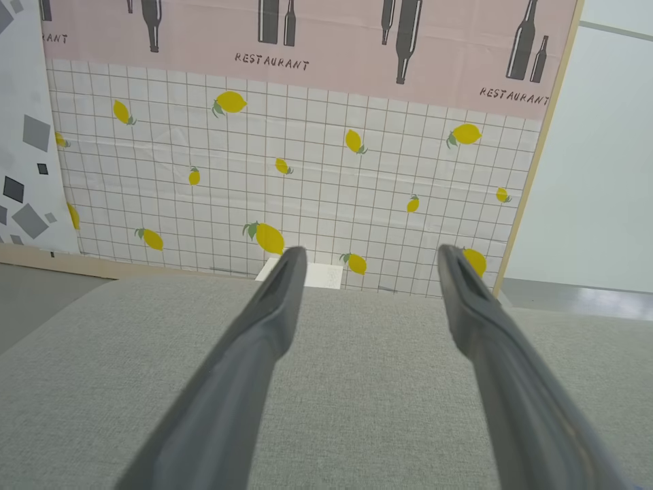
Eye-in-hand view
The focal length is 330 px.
Depth reading at pixel (494, 401) (cm)? Roughly is fine. Just the number.
Answer: 7
pixel (291, 407) vs pixel (243, 368), which is further away
Answer: pixel (291, 407)
Which one's nearer, pixel (523, 388) or pixel (13, 289)?
Answer: pixel (523, 388)
How far is pixel (605, 227) from me, looking through this camera (cm)? Roughly is fine. Just the number.
Answer: 102
Distance of pixel (147, 171) from the lens (cm)? Roughly is fine. Just the number.
Answer: 93
How far is it from pixel (605, 227) over to pixel (13, 289) (cm)? Roughly is fine. Just the number.
Answer: 189
